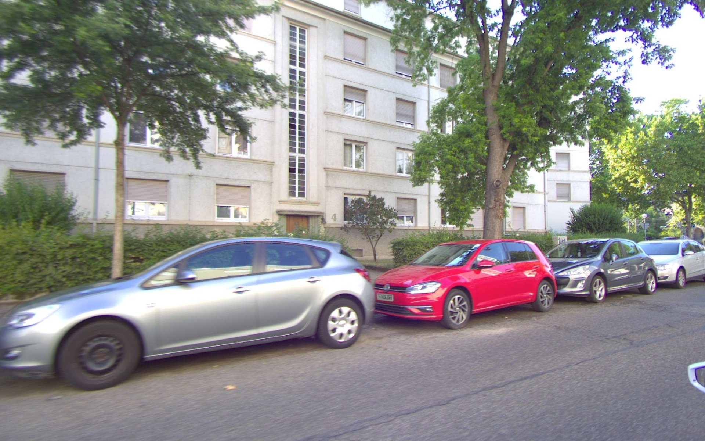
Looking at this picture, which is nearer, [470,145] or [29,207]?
[29,207]

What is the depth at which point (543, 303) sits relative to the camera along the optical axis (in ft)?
23.8

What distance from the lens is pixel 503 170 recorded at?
47.4 ft

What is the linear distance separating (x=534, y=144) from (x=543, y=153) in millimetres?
766

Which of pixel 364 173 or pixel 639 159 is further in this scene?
pixel 639 159

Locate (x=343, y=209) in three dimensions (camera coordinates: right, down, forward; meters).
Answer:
(-0.69, -0.77, 21.03)

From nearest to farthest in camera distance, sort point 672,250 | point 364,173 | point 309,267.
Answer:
point 309,267, point 672,250, point 364,173

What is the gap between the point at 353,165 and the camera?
832 inches

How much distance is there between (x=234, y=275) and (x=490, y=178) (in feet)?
39.7

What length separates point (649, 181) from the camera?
3926 cm

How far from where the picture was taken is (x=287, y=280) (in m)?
4.50

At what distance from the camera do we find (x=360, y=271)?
5.15 metres

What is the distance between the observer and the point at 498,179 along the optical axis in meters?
13.9

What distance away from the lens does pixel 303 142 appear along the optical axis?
19972 mm

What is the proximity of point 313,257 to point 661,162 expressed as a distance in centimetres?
4804

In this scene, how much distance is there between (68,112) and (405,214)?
57.6ft

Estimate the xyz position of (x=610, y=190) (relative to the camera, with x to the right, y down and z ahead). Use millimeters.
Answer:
(36958, -4561, 52297)

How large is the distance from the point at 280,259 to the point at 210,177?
41.0ft

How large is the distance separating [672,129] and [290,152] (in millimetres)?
51337

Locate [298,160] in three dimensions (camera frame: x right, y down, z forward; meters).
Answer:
(-3.18, -3.40, 20.33)

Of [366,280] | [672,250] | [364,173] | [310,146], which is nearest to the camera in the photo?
[366,280]

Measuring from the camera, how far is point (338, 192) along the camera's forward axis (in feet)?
66.3

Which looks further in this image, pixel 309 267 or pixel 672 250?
pixel 672 250
